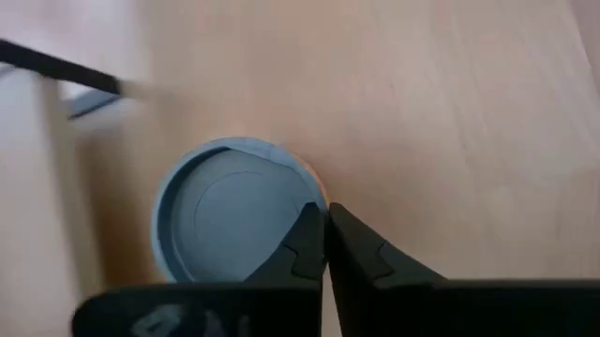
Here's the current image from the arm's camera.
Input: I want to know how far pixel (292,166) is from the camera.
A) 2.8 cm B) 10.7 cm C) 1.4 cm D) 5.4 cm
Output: B
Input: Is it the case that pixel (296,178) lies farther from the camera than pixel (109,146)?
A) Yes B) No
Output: B
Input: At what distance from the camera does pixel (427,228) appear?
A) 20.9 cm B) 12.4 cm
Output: B
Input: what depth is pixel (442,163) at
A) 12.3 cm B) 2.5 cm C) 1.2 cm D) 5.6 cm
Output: A
